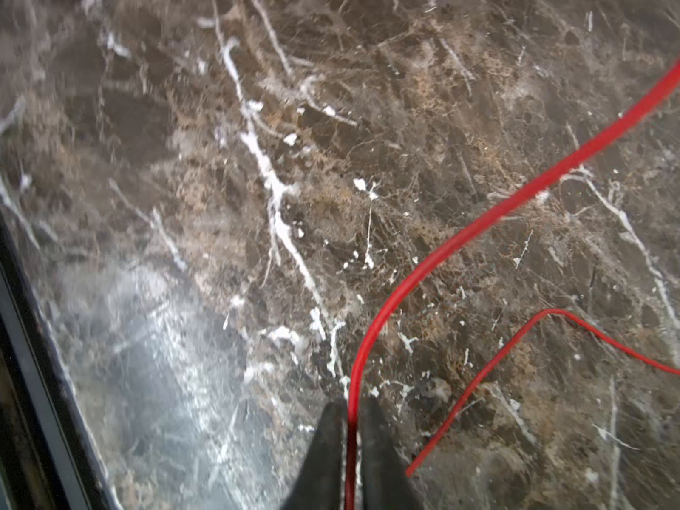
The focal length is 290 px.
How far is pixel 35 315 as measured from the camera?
185 mm

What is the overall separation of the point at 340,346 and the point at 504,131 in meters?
0.21

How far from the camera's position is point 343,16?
25.3cm

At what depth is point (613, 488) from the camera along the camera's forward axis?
0.18 m

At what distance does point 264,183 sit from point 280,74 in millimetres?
92

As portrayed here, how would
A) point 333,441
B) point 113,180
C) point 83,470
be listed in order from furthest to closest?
point 113,180 > point 83,470 > point 333,441

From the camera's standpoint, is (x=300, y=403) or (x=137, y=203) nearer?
(x=300, y=403)

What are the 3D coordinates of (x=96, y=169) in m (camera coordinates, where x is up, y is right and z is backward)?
(0.057, -0.170, -0.207)

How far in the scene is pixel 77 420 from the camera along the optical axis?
174 millimetres

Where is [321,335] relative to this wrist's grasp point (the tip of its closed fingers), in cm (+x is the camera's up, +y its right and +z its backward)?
(0.0, -1.5, -9.5)

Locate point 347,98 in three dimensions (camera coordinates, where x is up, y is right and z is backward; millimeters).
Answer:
(121, 7, -233)

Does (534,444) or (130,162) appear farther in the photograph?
(130,162)

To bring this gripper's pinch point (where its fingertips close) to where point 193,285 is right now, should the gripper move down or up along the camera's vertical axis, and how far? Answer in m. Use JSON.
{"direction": "up", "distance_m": 0.031}

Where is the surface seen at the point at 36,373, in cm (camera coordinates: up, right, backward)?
(-6.6, -18.2, -18.0)

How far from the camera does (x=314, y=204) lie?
210mm

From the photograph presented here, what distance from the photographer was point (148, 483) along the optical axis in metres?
0.17

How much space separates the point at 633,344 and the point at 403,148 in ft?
0.71

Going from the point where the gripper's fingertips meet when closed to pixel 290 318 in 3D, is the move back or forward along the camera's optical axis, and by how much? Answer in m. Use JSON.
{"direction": "forward", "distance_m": 0.096}

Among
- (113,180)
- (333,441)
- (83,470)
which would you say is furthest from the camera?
(113,180)

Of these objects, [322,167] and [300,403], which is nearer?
[300,403]

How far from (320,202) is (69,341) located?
6.92 inches

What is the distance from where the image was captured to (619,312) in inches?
8.11

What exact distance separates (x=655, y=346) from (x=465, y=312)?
146 millimetres

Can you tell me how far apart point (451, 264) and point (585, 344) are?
0.11m

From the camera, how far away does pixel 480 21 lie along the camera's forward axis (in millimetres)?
263

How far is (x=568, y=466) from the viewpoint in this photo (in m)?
0.18

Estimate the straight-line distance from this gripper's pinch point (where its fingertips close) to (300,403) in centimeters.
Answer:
9.6
